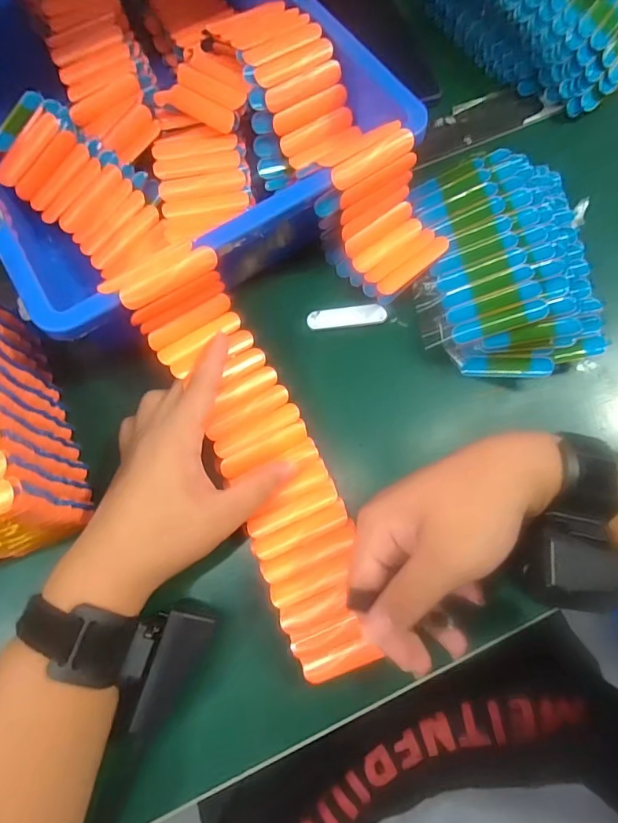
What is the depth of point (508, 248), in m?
0.328
